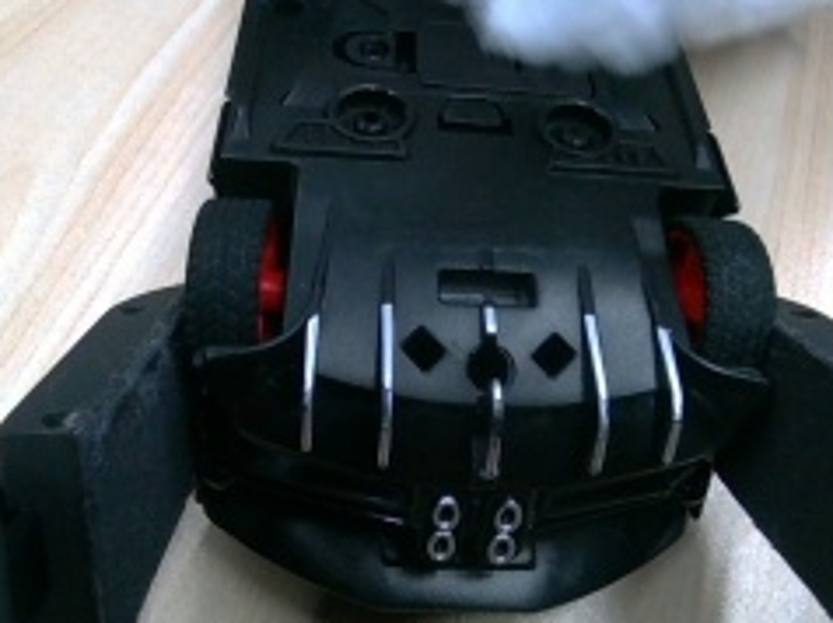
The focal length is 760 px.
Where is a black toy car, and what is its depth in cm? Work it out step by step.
Position in the image: (477, 299)
Edge pixels: (194, 228), (762, 352)
Span in the image = √((762 - 194)² + (352 - 228)²) = 581 px
Real span ≈ 6.0 cm
Distance from the camera = focal length × real span / span in the image = 760 × 6.0 / 581 = 7.8 cm
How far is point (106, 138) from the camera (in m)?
0.15
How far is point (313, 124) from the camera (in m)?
0.09
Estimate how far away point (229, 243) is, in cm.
7.9
